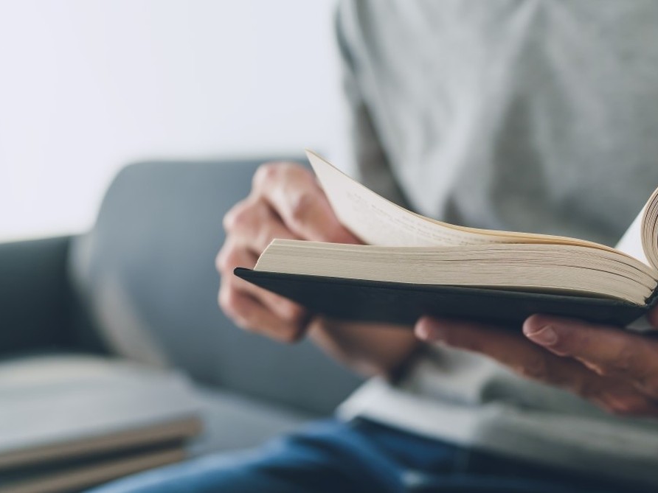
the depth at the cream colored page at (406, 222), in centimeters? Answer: 34.8
